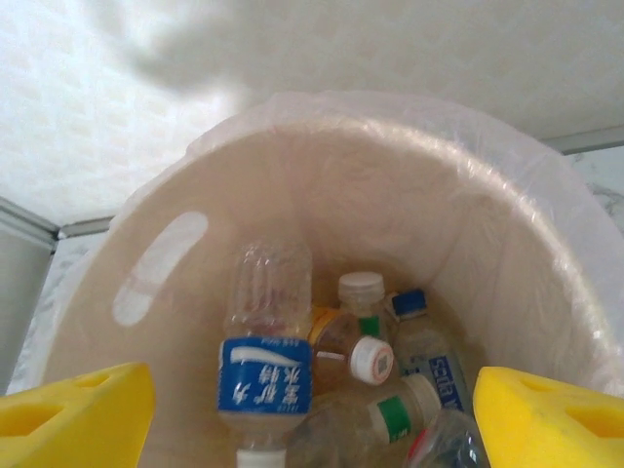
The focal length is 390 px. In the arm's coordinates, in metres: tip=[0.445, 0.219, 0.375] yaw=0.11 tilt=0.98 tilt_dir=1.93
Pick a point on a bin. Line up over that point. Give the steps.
Bin: at (419, 190)
Spot straight below the gripper: (422, 431)
Gap right in the image ≈ 0.029 m
Gap up in the image ≈ 0.120 m
Image right, in the arm's axes = (cos(yaw), sin(yaw)) = (cos(0.11), sin(0.11)) = (0.994, 0.110)
Image up, in the arm's axes = (-sin(yaw), cos(yaw)) = (-0.110, 0.994)
Move = gap right × image right + gap up × image up = 0.029 × (0.994, 0.110) + 0.120 × (-0.110, 0.994) = (0.016, 0.122) m
Target = tip + move = (0.445, 0.219) + (0.016, 0.122) = (0.461, 0.341) m
Distance to move = √(0.016² + 0.122²) = 0.123 m
Lined up before moving (within 0.02 m)? 0.123 ≥ 0.02, so no
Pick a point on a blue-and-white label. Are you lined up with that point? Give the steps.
Blue-and-white label: at (265, 372)
Spot straight below the gripper: (422, 431)
Gap right in the image ≈ -0.077 m
Gap up in the image ≈ 0.028 m
Image right, in the arm's axes = (cos(yaw), sin(yaw)) = (cos(0.11), sin(0.11)) = (0.994, 0.110)
Image up, in the arm's axes = (-sin(yaw), cos(yaw)) = (-0.110, 0.994)
Move = gap right × image right + gap up × image up = -0.077 × (0.994, 0.110) + 0.028 × (-0.110, 0.994) = (-0.080, 0.019) m
Target = tip + move = (0.445, 0.219) + (-0.080, 0.019) = (0.365, 0.238) m
Distance to move = √((-0.080)² + 0.019²) = 0.082 m
Lined up (within 0.02 m)? 0.082 ≥ 0.02, so no
